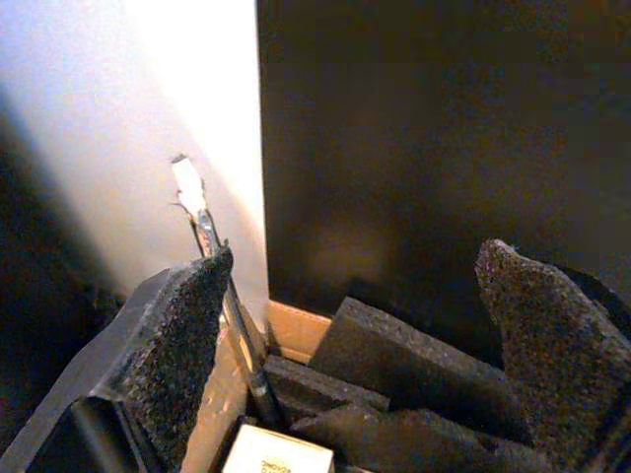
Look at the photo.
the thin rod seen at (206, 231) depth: 0.36 metres
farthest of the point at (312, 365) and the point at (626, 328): The point at (312, 365)
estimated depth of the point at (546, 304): 0.08 metres
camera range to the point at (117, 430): 0.06 metres
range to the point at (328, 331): 0.42 metres
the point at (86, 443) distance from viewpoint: 0.06 metres
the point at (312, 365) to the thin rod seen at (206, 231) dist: 0.21 metres
